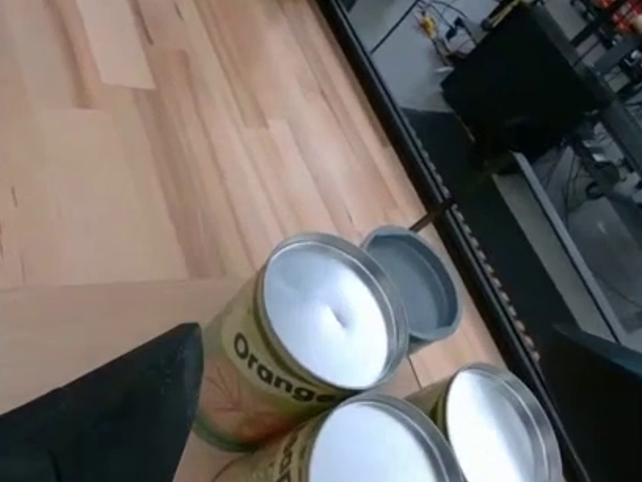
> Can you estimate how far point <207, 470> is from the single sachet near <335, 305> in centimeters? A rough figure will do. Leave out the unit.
No single sachet in view
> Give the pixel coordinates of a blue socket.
Not in frame
> What distance separates point <160, 176> from the camera in centimeters? A rough figure will do. Leave out the unit.
37
> Give the pixel coordinates of any shelf cans.
<375, 346>
